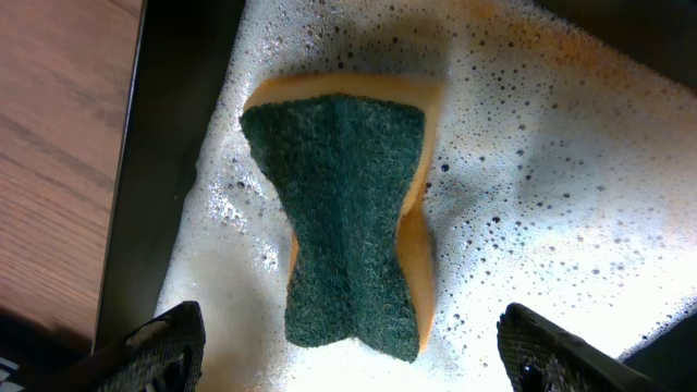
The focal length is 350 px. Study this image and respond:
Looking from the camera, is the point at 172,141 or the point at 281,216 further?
the point at 281,216

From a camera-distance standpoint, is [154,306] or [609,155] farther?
[154,306]

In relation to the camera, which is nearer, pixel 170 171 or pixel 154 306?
pixel 170 171

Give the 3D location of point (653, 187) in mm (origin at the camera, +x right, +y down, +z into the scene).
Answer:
(93, -3, 107)

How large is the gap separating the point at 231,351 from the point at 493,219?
144 millimetres

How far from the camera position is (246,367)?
0.184 meters

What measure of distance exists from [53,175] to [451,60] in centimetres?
17.9

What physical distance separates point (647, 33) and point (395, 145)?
73 millimetres

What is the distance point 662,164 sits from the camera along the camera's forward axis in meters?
0.103

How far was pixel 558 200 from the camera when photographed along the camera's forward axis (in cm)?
11.5

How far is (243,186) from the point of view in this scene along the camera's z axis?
0.137 metres

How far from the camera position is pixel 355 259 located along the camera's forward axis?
10.6 cm

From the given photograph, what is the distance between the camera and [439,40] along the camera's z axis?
0.337 ft

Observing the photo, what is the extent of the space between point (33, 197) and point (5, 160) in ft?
0.064

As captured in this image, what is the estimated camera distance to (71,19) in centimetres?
12.8

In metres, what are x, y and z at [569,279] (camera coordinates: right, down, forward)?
(0.078, 0.029, 0.125)

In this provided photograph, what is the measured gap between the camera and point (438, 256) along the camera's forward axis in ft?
0.438

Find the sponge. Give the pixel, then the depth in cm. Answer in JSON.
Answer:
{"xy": [349, 218], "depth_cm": 10.1}
